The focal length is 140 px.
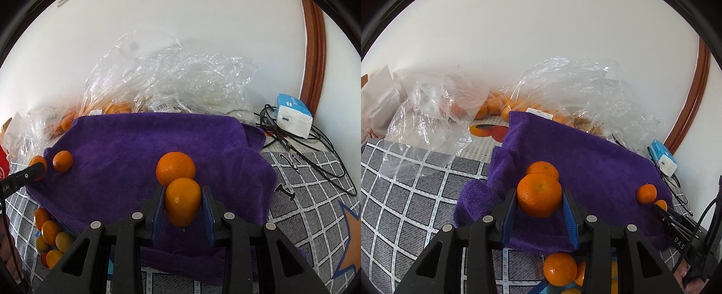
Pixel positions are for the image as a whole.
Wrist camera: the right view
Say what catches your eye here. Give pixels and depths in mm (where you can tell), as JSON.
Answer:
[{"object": "purple towel", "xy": [587, 158], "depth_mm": 253}, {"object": "mandarin", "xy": [539, 195], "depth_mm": 105}, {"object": "checked tablecloth", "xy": [406, 192]}]

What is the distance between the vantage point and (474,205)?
0.10 m

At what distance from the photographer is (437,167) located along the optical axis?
0.479ft

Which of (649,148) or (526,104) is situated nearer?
(526,104)

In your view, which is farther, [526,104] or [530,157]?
[526,104]

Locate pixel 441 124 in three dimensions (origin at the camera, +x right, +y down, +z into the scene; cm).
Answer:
(-15.0, -4.9, 16.9)

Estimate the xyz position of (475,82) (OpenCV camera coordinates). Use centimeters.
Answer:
(-17.4, -20.0, 30.9)

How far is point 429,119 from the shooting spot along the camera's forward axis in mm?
164

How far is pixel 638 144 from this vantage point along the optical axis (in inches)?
13.96

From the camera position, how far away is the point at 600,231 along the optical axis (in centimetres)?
6.3

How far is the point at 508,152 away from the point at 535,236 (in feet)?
0.32

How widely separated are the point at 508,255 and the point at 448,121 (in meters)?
0.20

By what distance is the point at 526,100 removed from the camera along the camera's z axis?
0.28 metres

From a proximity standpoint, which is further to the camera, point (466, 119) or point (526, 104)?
point (526, 104)

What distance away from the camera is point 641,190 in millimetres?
195

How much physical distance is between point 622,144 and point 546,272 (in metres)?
0.31

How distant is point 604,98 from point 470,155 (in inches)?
13.35

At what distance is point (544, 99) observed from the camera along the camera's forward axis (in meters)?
0.29
